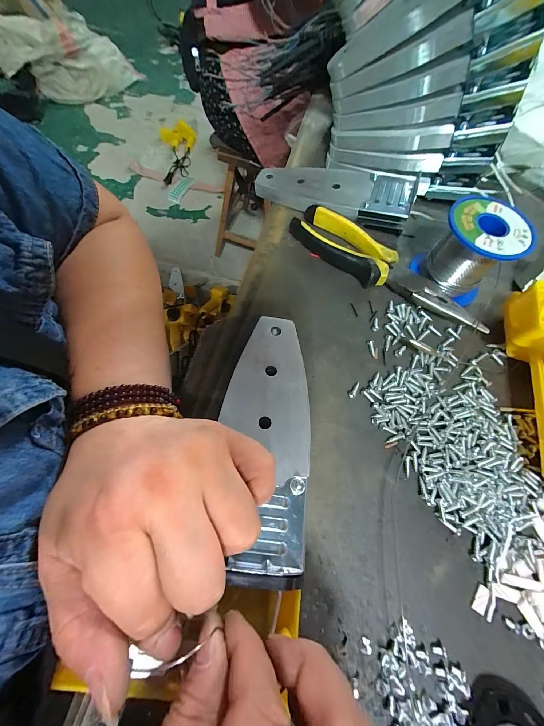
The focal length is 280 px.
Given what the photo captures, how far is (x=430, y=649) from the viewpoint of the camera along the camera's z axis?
0.159m

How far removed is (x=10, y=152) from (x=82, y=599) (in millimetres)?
242

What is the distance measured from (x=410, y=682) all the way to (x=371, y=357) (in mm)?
193

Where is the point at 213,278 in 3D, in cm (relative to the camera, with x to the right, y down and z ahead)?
(-24.3, -35.1, 118.5)

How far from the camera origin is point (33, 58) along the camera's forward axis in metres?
1.276

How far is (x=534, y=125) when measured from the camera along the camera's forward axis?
0.362 meters

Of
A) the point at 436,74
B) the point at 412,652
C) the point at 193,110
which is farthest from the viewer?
the point at 193,110

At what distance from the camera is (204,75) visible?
654 mm

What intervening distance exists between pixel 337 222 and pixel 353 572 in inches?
11.15

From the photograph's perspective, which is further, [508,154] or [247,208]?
[247,208]

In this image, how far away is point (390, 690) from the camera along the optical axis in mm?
151

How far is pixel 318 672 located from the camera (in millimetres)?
101

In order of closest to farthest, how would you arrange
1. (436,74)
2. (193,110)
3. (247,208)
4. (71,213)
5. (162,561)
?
(162,561), (71,213), (436,74), (247,208), (193,110)

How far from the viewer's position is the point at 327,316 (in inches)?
9.81

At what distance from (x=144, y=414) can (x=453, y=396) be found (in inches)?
8.81

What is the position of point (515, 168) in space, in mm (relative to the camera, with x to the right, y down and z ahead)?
(282, -225, 328)

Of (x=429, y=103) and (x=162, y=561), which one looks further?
(x=429, y=103)

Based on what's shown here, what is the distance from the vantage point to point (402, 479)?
19.5 cm

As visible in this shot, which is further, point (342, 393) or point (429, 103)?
point (429, 103)

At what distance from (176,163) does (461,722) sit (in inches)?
68.41

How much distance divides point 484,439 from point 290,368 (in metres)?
0.153

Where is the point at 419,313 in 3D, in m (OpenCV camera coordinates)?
(0.132, -0.044, 0.252)

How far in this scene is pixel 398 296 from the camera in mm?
260
